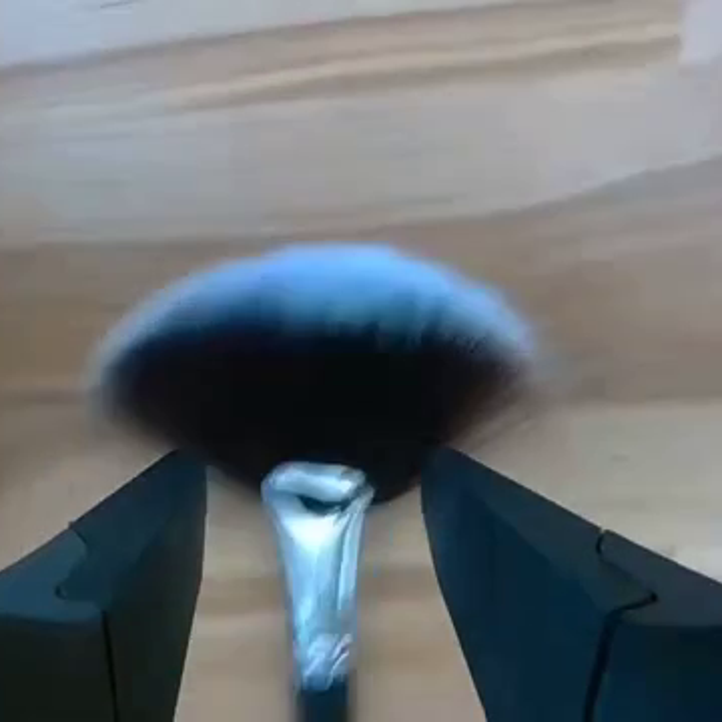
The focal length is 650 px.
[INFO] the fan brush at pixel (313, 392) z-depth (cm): 11
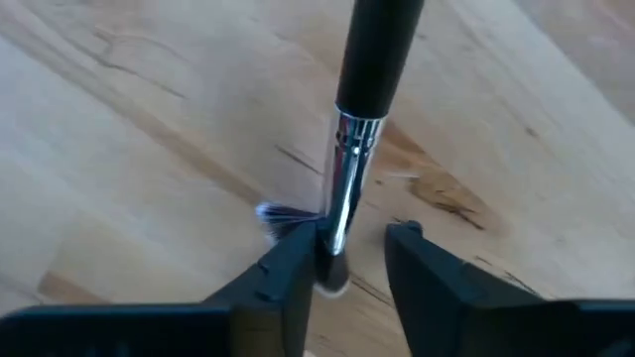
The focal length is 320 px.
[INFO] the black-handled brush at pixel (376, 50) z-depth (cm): 6
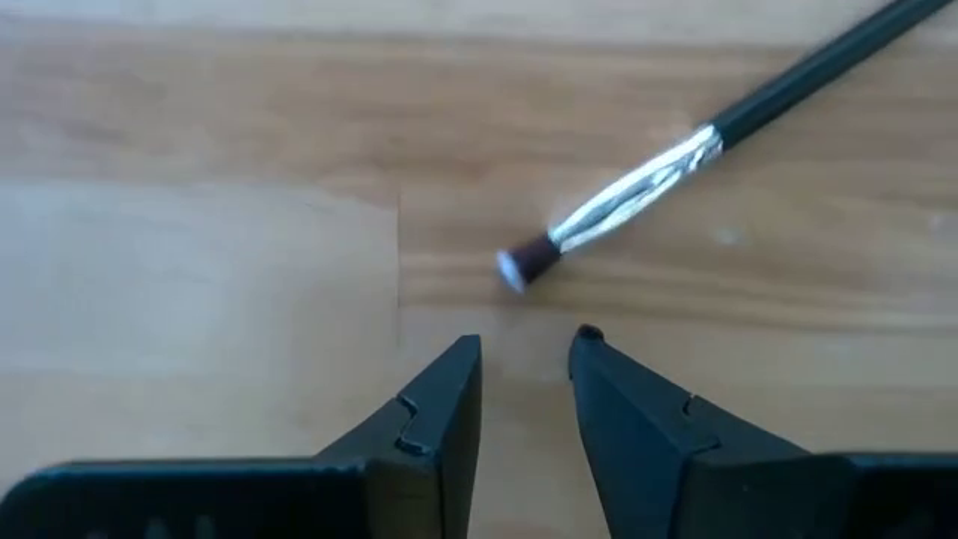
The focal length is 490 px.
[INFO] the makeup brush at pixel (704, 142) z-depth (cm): 11
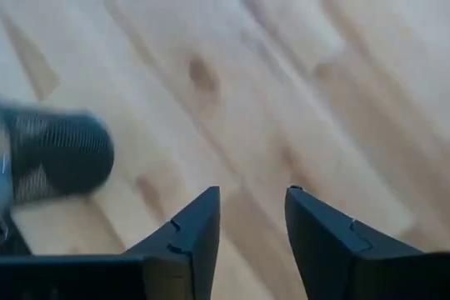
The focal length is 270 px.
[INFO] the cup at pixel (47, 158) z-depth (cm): 19
